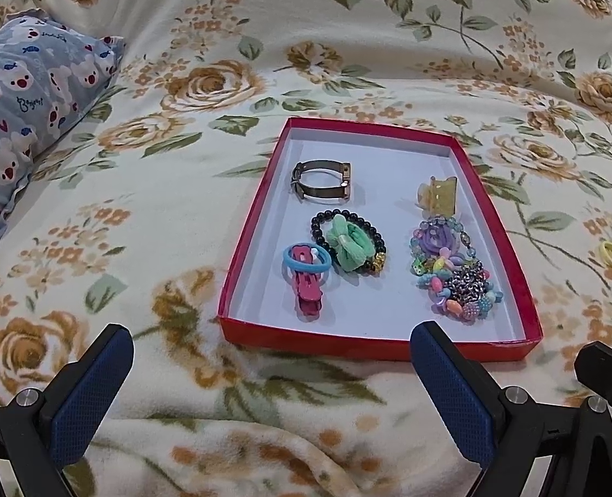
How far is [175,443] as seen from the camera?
153 millimetres

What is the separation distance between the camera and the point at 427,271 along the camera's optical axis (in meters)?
0.25

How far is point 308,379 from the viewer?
201mm

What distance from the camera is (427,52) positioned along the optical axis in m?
0.52

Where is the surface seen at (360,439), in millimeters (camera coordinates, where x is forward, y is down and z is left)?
(159, 103, -32)

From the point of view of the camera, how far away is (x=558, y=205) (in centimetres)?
31.3

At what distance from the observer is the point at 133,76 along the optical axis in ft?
1.75

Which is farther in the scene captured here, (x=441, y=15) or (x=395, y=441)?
(x=441, y=15)

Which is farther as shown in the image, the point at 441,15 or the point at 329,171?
the point at 441,15

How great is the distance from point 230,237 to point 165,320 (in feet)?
0.30

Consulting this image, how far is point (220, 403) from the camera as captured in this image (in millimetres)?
191

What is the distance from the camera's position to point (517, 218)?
11.95 inches

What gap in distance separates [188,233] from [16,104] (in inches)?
15.55

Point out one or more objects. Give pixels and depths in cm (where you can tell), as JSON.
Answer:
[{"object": "watch", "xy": [320, 181]}, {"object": "shallow tray", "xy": [376, 344], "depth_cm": 18.3}, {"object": "hair clip", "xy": [307, 287], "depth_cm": 22.4}, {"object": "bead bracelet", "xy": [378, 240]}, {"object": "blanket", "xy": [213, 21], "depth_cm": 49.5}]

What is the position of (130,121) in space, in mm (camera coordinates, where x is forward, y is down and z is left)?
(505, -225, 311)

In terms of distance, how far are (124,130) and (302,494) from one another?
57.4cm

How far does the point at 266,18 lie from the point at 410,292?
53.2 centimetres

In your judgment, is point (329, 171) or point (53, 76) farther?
point (53, 76)
